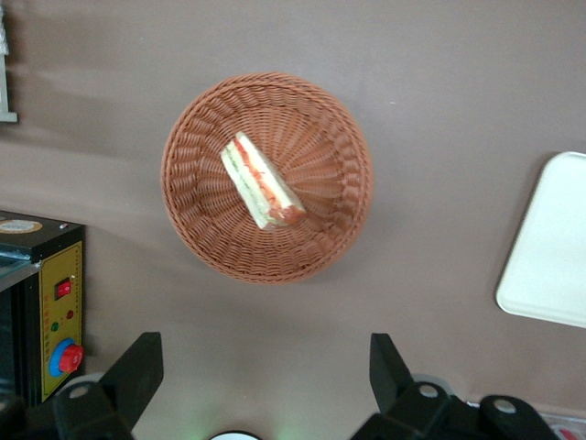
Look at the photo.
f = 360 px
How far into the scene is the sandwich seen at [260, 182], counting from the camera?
0.448 m
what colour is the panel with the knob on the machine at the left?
yellow, kind of golden
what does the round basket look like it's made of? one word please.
wicker
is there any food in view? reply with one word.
yes
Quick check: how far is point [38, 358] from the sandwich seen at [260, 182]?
0.408 m
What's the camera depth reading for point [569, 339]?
0.601 m
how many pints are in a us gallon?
there are 8 pints in a us gallon.
